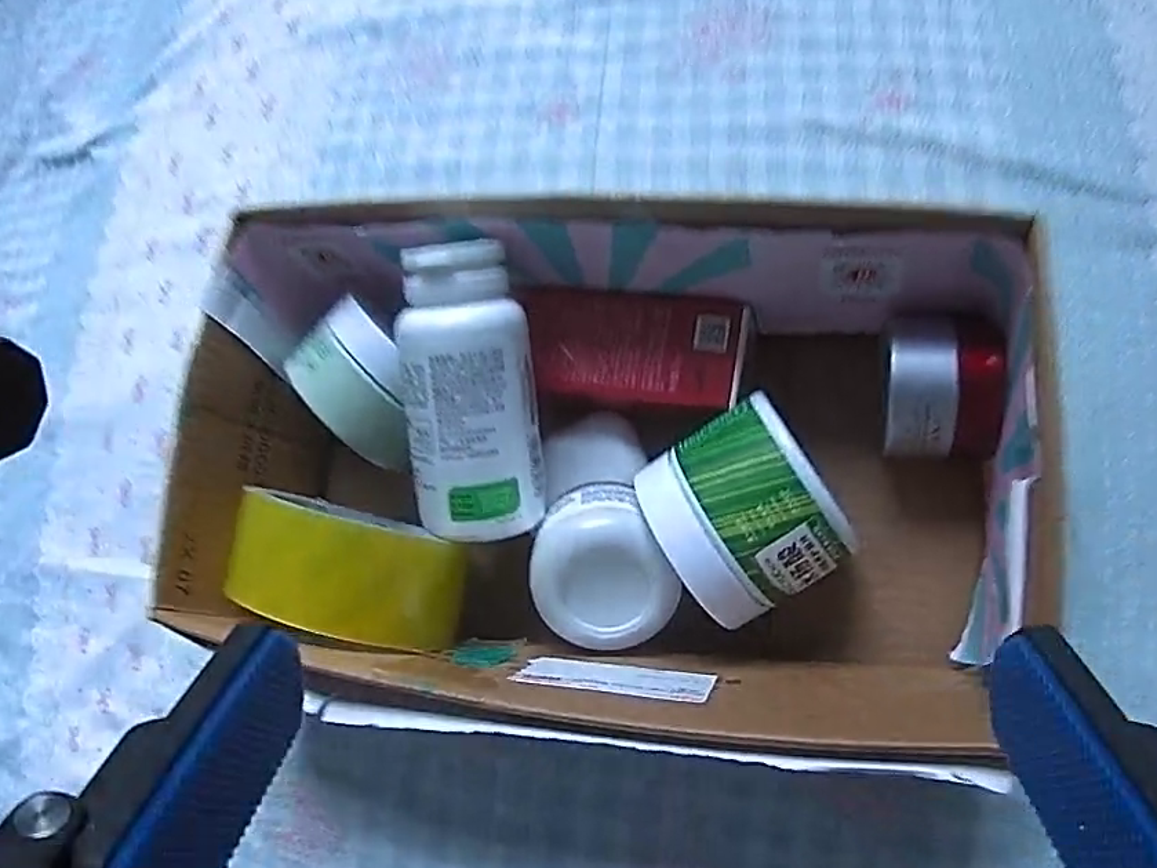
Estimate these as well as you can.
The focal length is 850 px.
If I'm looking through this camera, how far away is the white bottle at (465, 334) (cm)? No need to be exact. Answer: roughly 28 centimetres
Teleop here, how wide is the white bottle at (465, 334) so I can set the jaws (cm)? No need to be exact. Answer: roughly 5 centimetres
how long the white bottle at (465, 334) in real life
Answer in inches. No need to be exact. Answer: roughly 4 inches
